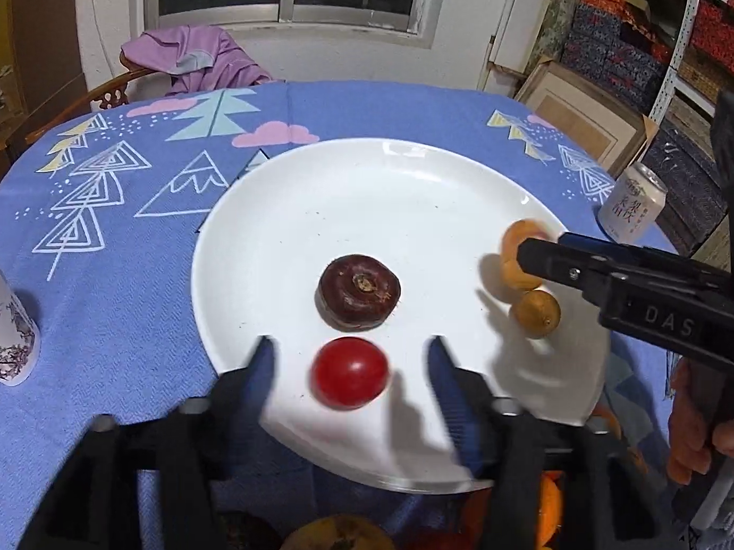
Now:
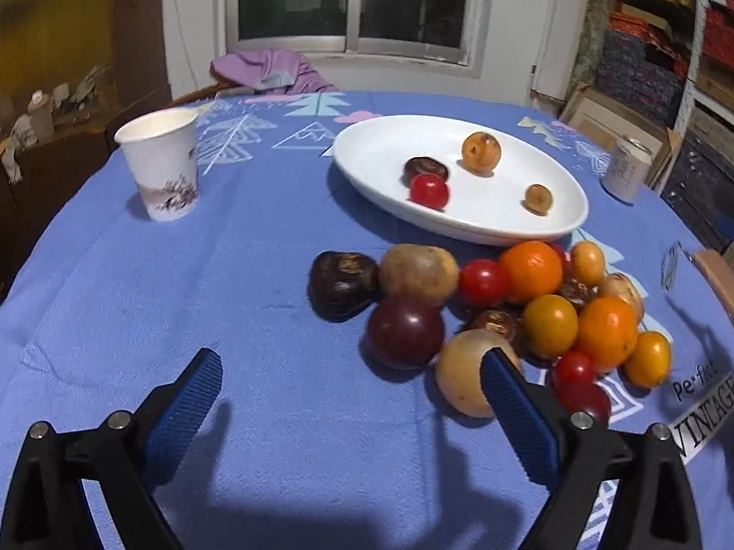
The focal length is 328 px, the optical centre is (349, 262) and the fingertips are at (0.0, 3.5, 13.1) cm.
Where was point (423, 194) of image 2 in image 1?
[343, 389]
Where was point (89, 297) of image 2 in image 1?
out of view
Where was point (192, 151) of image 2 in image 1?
out of view
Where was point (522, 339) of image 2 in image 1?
out of view
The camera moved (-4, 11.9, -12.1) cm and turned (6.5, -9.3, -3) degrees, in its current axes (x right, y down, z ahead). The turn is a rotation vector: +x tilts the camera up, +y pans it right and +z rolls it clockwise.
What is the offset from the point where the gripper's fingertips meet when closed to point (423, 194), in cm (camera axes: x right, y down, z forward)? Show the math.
Same point in image 1: (343, 389)
Lens distortion: small
With the camera's turn undone = (343, 389) rotated by (-6.5, 9.3, 3) degrees = (390, 436)
Parallax in y = 436 − 194 = 242 px
Pixels from centre = 436 − 262 = 174 px
Depth = (focal length × move down − pixels from centre × move ahead) ÷ parallax = (328 × 11.9 − 174 × (-12.1)) ÷ 242 = (3903.2 − (-2105.4)) ÷ 242 = 6008.6 ÷ 242 = 24.8 cm
Right of the camera ≈ 5.8 cm
Down from the camera ≈ -5.3 cm
Offset = (right, down, depth) − fingertips = (5.8, -5.3, 24.8) − (0.0, 3.5, 13.1) = (5.8, -8.8, 11.7) cm
Is that point where the fingertips would close? no
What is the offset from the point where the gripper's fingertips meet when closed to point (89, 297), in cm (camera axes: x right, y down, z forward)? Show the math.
Same point in image 1: out of view, so can't triangulate
Estimated depth ≈ 17.7 cm
Right of the camera ≈ -18.5 cm
Down from the camera ≈ 2.5 cm
Offset = (right, down, depth) − fingertips = (-18.5, 2.5, 17.7) − (0.0, 3.5, 13.1) = (-18.5, -1.0, 4.6) cm
Is that point where the fingertips would close? no
